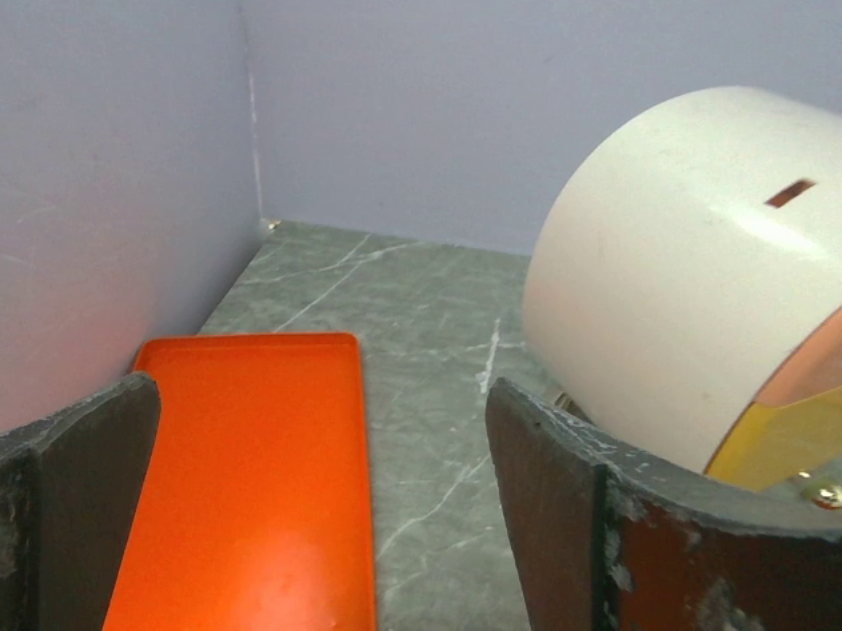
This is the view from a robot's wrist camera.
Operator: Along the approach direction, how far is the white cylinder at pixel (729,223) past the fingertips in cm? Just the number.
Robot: 13.5
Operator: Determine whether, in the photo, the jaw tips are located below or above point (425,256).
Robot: below
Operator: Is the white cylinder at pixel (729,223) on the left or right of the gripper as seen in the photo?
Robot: right
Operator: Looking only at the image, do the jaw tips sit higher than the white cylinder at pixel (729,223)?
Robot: no
